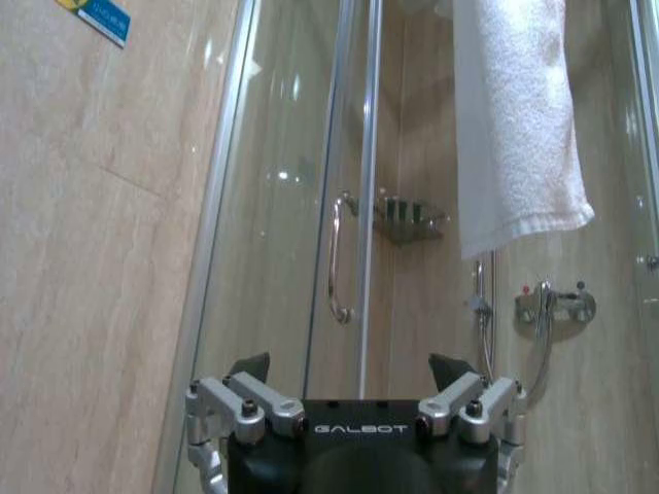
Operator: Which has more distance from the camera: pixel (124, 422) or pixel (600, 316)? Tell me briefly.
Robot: Pixel (600, 316) is deeper.
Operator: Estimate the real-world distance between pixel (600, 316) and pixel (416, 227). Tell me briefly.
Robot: Around 64.1 centimeters, point to point.
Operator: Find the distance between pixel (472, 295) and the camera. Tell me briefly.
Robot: About 123.9 centimeters from the camera.
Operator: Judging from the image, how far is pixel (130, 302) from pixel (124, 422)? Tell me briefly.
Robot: Somewhere around 18.4 centimeters.
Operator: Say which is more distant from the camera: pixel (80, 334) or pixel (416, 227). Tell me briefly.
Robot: Pixel (416, 227) sits farther back.
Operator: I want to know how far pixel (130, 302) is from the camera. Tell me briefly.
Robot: About 70.7 centimeters from the camera.
